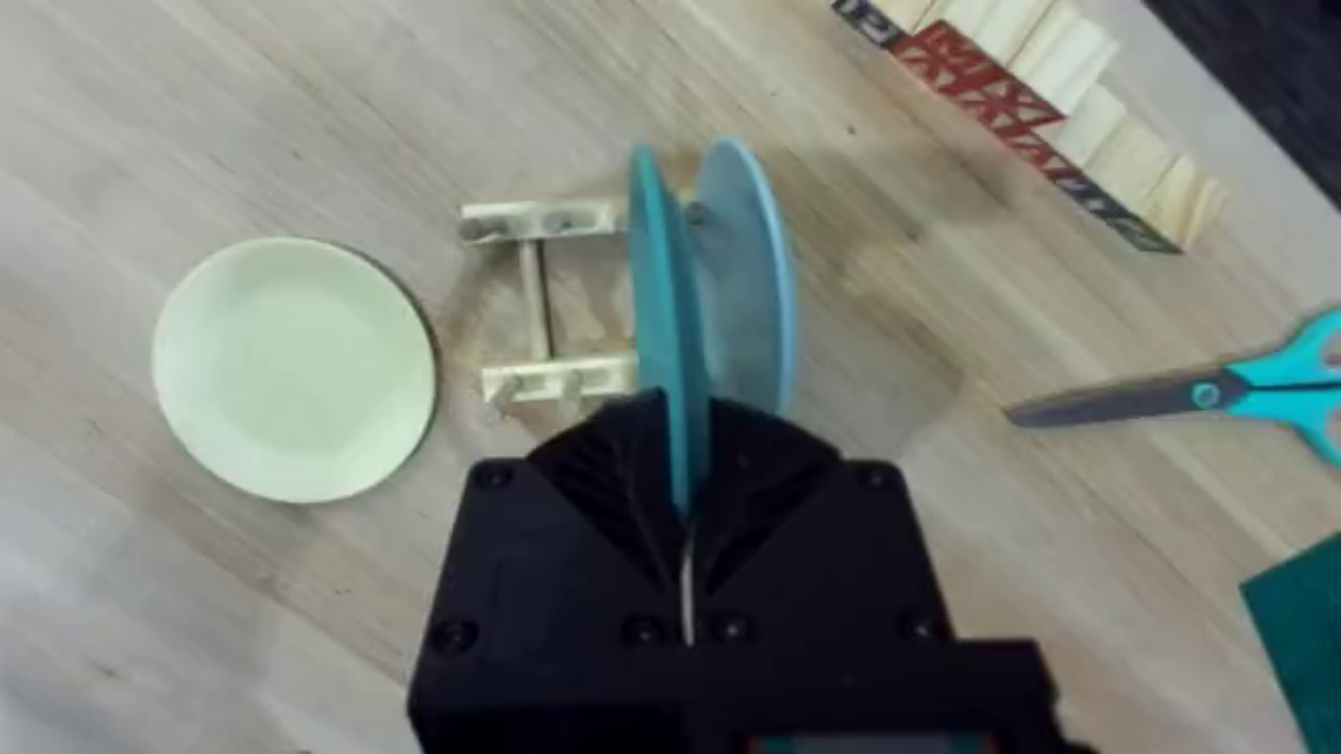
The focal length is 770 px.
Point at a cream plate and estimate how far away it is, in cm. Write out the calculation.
Location: (296, 384)
Edges: (154, 370), (432, 370)
Span in the image = 432 - 154 = 278 px
Actual span ≈ 11.5 cm
Distance = focal length · actual span / span in the image = 770 · 11.5 / 278 = 31.9 cm
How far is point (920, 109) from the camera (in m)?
0.33
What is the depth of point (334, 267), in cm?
32.2
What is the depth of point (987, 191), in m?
0.34
